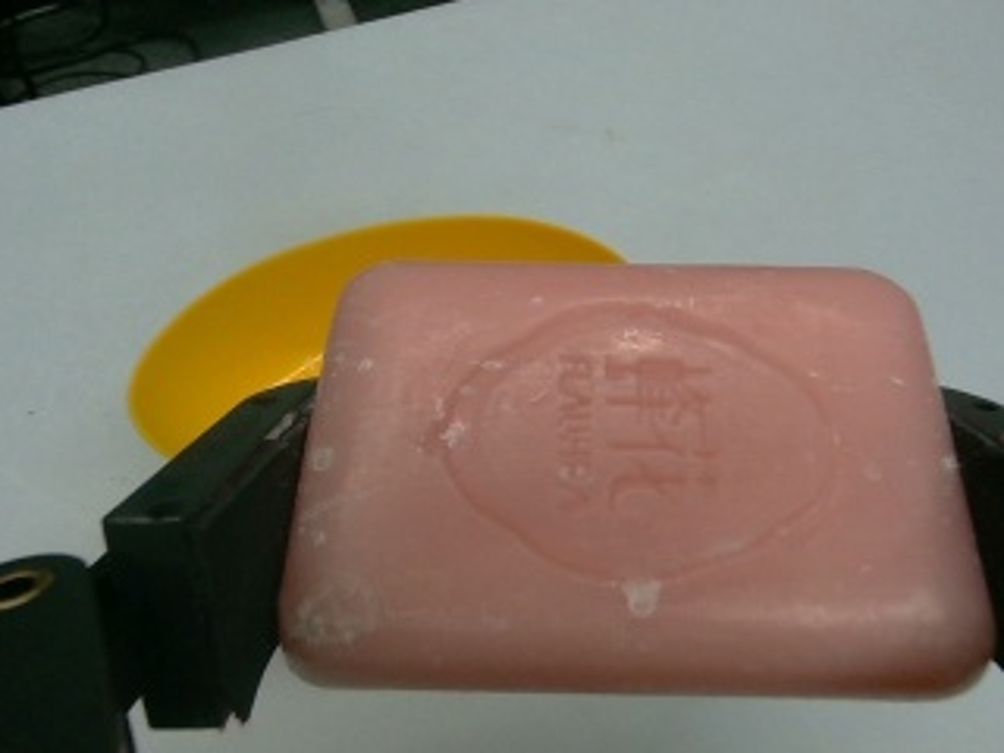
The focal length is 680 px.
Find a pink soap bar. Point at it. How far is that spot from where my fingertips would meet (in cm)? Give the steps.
Where the fingertips would meet: at (601, 422), depth ≈ 11.4 cm
Pink soap bar: at (632, 494), depth ≈ 7.3 cm
Forward = object depth − fingertip depth = 7.3 − 11.4 = -4.1 cm
Right of the fingertips ≈ 0.0 cm
Down from the fingertips ≈ 0.5 cm
Distance = √(forward² + right² + down²) = √((-4.1)² + 0.0² + 0.5²) = 4.1 cm
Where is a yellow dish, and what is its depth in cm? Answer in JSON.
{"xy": [240, 346], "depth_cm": 18.3}
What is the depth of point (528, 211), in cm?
26.8
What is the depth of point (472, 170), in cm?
27.9
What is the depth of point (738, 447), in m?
0.076
